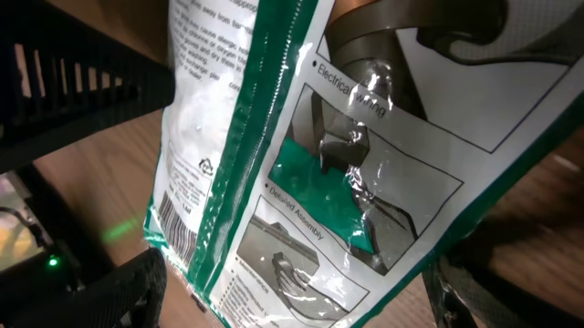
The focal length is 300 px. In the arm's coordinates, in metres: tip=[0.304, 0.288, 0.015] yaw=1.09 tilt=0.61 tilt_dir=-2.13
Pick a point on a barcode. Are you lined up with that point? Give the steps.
Barcode: pixel (181, 237)
Going straight down, the gripper lands at: (307, 252)
Gap right in the picture ≈ -0.069 m
Gap up in the picture ≈ -0.020 m, ignoring height (the point only appears above the landing spot because of the viewpoint)
Picture right, in the arm's axes = (cos(yaw), sin(yaw)) = (cos(1.09), sin(1.09)) = (0.462, 0.887)
Picture up, in the arm's axes = (-sin(yaw), cos(yaw)) = (-0.887, 0.462)
Move = gap right · picture right + gap up · picture up = -0.069 · (0.462, 0.887) + (-0.020) · (-0.887, 0.462) = (-0.014, -0.070) m
Goal = tip + move = (0.304, 0.288) + (-0.014, -0.070) = (0.290, 0.218) m
Length of the move = √((-0.014)² + (-0.070)²) = 0.071 m
Lined up (within 0.02 m)? 0.071 ≥ 0.02, so no
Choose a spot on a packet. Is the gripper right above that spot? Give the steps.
Packet: pixel (356, 128)
Going straight down, the gripper lands at: (307, 252)
Gap right in the picture ≈ 0.013 m
Gap up in the picture ≈ 0.046 m
Picture right, in the arm's axes = (cos(yaw), sin(yaw)) = (cos(1.09), sin(1.09)) = (0.462, 0.887)
Picture up, in the arm's axes = (-sin(yaw), cos(yaw)) = (-0.887, 0.462)
Move = gap right · picture right + gap up · picture up = 0.013 · (0.462, 0.887) + 0.046 · (-0.887, 0.462) = (-0.035, 0.033) m
Goal = tip + move = (0.304, 0.288) + (-0.035, 0.033) = (0.269, 0.321) m
Length of the move = √((-0.035)² + 0.033²) = 0.048 m
Lined up (within 0.02 m)? 0.048 ≥ 0.02, so no
